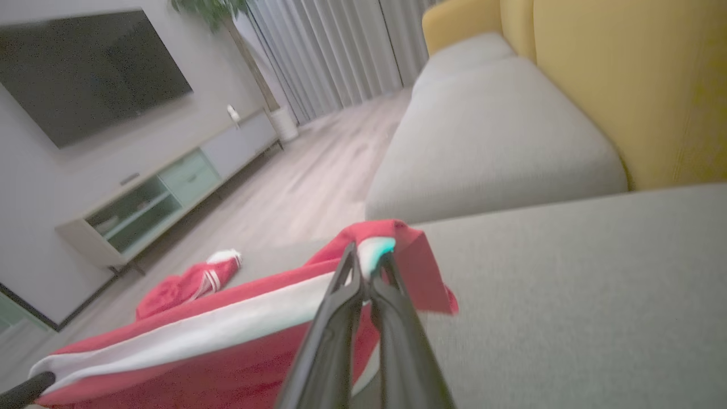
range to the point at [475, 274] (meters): 0.4
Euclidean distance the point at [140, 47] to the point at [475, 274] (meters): 3.1
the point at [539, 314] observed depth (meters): 0.3
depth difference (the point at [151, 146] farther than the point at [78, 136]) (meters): 0.5
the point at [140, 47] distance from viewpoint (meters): 2.2
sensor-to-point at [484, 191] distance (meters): 0.6
